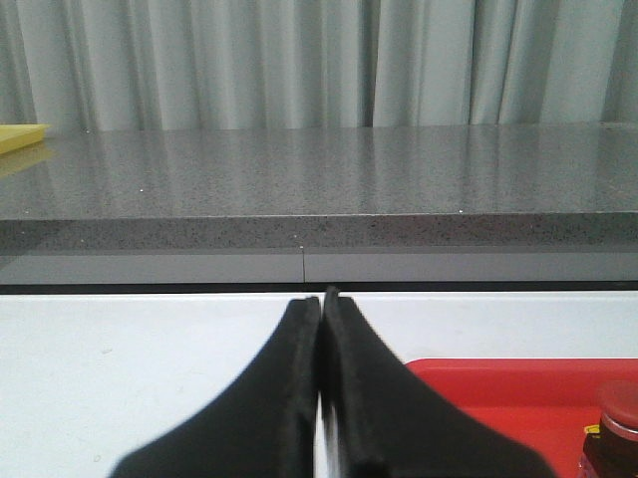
Q1. How far off is the spot at x=230, y=20 from whoever took this picture?
A: 1.075 metres B: 2.068 metres
A1. A: 1.075 metres

Q2. Does the spot at x=581, y=113 sit beyond the 0.7 metres mark from the camera?
A: Yes B: No
A2. A: Yes

Q3. From this vantage point, how far off is the spot at x=53, y=340?
A: 0.503 metres B: 0.252 metres
A3. A: 0.503 metres

Q4. How far is the spot at x=230, y=20 located from the spot at x=98, y=268?
A: 0.696 metres B: 0.343 metres C: 0.169 metres D: 0.083 metres
A4. A: 0.696 metres

Q5. what's the real distance the spot at x=53, y=340 to the spot at x=79, y=91
A: 0.453 metres B: 0.849 metres
A5. B: 0.849 metres

Q6. The spot at x=244, y=113 from the spot at x=366, y=454, distance?
A: 2.392 metres B: 1.655 metres C: 0.793 metres D: 1.146 metres
A6. D: 1.146 metres

Q7. Tell me the distance from the viewpoint to the spot at x=79, y=91.
A: 0.760 metres B: 1.174 metres C: 1.813 metres
A7. B: 1.174 metres

Q8. What depth would a depth sensor at the camera report for the spot at x=98, y=268?
A: 1.193 metres B: 0.587 metres
A8. B: 0.587 metres

